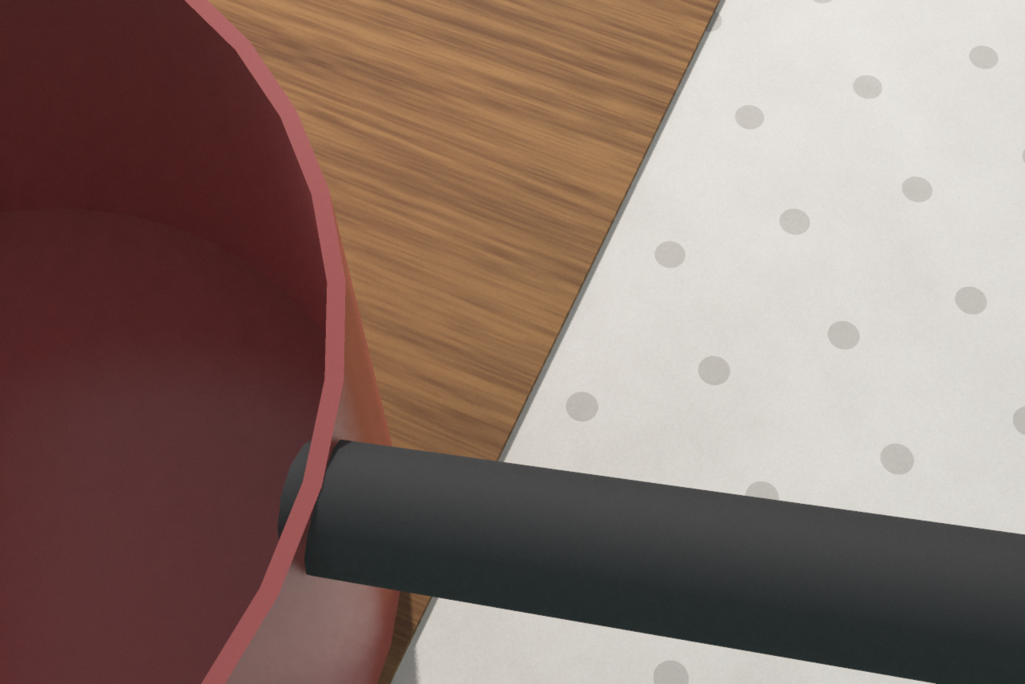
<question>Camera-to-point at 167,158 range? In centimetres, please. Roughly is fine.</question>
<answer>~31 cm</answer>
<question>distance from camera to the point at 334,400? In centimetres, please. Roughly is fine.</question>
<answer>~20 cm</answer>
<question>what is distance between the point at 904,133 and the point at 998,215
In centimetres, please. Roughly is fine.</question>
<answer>~3 cm</answer>
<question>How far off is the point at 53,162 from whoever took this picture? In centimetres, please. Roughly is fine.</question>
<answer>~33 cm</answer>
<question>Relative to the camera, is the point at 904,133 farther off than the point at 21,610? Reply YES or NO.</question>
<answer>YES</answer>
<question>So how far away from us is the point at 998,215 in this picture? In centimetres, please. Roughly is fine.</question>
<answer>~35 cm</answer>
